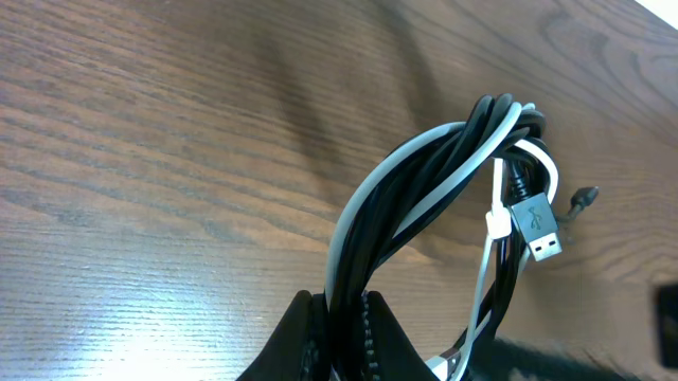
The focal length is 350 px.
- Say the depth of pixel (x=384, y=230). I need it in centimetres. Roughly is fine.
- 9 cm.
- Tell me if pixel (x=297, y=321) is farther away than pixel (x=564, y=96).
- No.
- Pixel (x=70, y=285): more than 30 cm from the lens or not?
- No.
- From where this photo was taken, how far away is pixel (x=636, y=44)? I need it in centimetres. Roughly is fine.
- 43 cm.
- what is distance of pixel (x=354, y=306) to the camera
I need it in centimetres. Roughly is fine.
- 8 cm.
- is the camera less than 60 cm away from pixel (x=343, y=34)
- Yes.
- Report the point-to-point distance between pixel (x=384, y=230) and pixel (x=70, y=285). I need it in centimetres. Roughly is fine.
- 22 cm.
